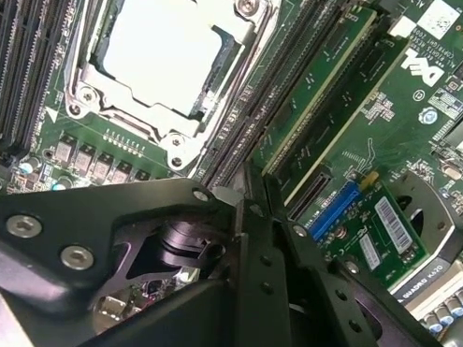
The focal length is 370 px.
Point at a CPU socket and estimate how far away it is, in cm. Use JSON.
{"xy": [166, 56], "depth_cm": 16.0}
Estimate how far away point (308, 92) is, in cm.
15.9
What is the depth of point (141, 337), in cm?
6.6
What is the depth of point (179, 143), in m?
0.18
